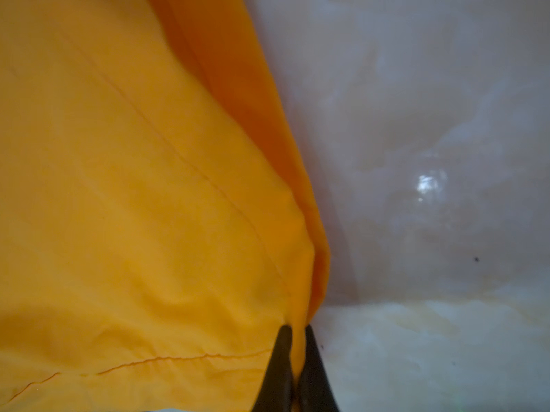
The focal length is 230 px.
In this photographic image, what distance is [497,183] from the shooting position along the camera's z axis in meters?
0.06

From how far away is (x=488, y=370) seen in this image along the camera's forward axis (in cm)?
9.5

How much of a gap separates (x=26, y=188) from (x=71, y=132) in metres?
0.04

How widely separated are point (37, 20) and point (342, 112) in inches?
3.64

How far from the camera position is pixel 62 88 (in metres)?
0.08

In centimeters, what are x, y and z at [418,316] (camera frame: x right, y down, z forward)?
(6.1, 4.4, 9.2)

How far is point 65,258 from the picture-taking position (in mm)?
118

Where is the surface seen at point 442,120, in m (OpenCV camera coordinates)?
(0.047, -0.022, 0.061)

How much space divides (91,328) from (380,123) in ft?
0.59

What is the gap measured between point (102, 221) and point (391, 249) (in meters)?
0.12

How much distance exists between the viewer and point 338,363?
12.0 centimetres

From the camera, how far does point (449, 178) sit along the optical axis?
0.07 m

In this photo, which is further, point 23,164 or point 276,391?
point 23,164

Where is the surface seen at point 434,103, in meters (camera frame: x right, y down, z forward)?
(0.044, -0.026, 0.060)

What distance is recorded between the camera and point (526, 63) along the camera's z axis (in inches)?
2.01

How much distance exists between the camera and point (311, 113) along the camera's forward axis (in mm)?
70

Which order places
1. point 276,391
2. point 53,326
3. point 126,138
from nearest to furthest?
point 276,391
point 126,138
point 53,326

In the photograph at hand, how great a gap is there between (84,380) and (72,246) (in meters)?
0.11

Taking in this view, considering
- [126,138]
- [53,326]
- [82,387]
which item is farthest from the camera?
[82,387]

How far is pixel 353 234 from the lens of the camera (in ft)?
0.28

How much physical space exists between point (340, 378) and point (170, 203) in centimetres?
12.2

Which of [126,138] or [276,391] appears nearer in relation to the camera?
[276,391]
